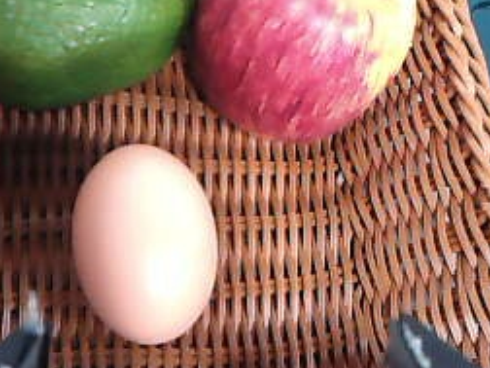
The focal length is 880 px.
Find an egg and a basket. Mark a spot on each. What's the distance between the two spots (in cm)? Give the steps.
Egg: pixel (144, 220), depth ≈ 25.4 cm
Basket: pixel (360, 226), depth ≈ 31.5 cm
Gap across the image ≈ 7.2 cm
Depth gap = 31.5 - 25.4 = 6.1 cm
Total distance = √(gap across the image² + depth gap²) = √(7.2² + 6.1²) = 9.4 cm
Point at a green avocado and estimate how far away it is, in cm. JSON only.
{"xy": [74, 12], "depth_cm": 26.1}
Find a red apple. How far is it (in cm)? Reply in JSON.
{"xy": [308, 12], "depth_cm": 26.5}
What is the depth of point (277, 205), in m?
0.31
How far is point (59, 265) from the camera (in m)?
0.28
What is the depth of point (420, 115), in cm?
30.7
